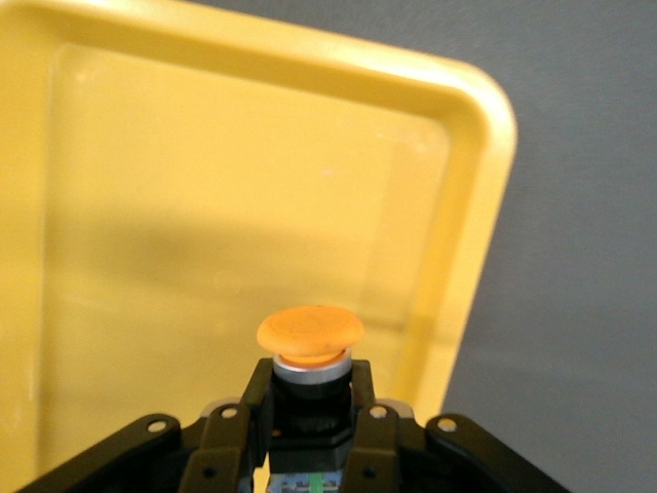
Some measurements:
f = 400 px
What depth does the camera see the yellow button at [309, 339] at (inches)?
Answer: About 5.3 in.
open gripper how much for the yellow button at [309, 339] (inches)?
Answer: About 1.5 in.
